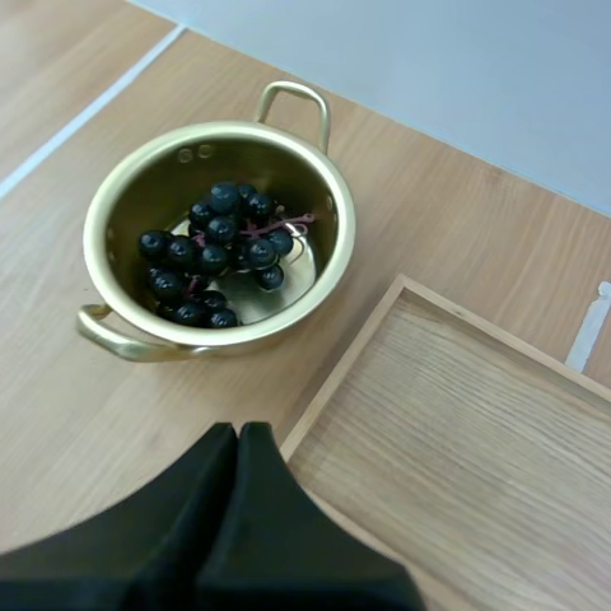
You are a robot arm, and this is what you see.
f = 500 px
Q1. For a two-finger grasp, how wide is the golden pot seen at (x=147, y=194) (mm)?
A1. 160 mm.

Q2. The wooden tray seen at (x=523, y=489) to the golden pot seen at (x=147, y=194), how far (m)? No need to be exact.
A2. 0.30 m.

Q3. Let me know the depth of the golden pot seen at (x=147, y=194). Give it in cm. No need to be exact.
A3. 33 cm.

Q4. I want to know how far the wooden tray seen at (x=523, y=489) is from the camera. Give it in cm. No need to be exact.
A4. 29 cm.

